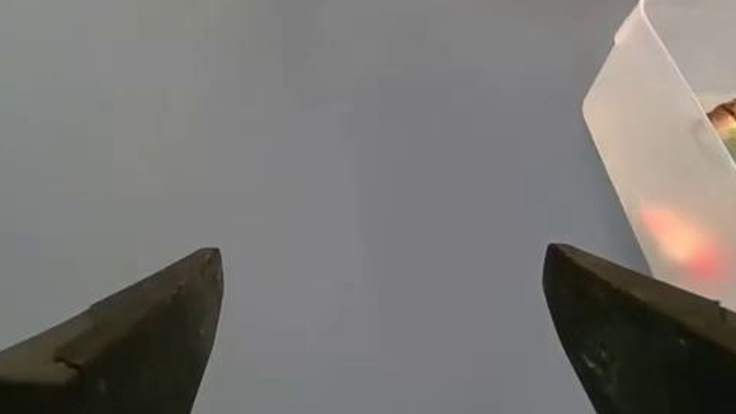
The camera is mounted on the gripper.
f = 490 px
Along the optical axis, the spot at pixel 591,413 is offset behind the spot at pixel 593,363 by 11 cm.
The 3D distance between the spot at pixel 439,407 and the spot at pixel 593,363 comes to 12 cm.
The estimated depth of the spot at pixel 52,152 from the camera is 22 cm.
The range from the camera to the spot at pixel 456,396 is 20 cm.
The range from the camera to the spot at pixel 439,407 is 20 cm.
